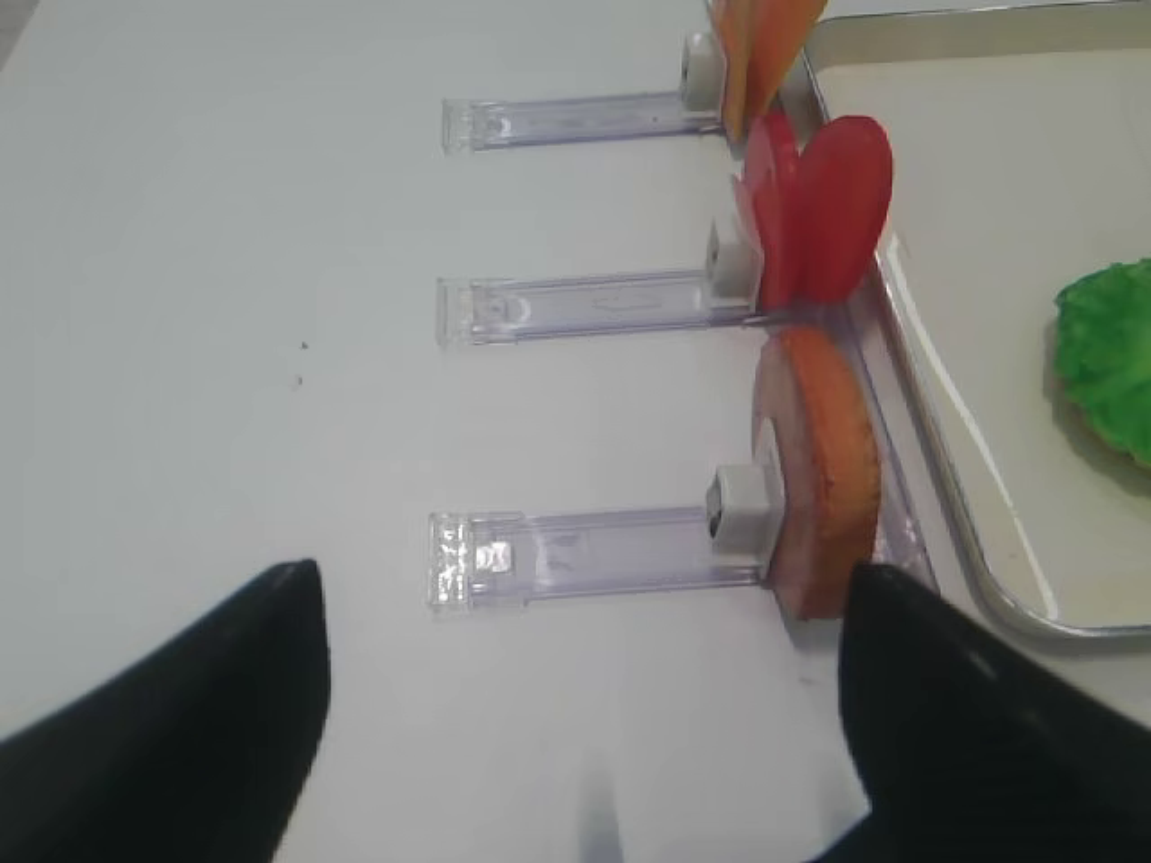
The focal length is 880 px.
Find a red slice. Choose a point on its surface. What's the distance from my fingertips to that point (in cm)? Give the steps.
Where the fingertips would meet: pixel (585, 594), depth: about 12.1 cm
Red slice: pixel (846, 180), depth: about 34.4 cm
Forward = object depth - fingertip depth = 34.4 - 12.1 = 22.3 cm
Right of the fingertips: about 10.3 cm
Down from the fingertips: about -11.0 cm
Total distance = sqrt(forward^2 + right^2 + down^2) = sqrt(22.3^2 + 10.3^2 + (-11.0)^2) = 26.9 cm
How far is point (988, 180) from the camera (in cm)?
45.2
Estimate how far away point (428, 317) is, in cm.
41.2
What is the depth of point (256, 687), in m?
0.104
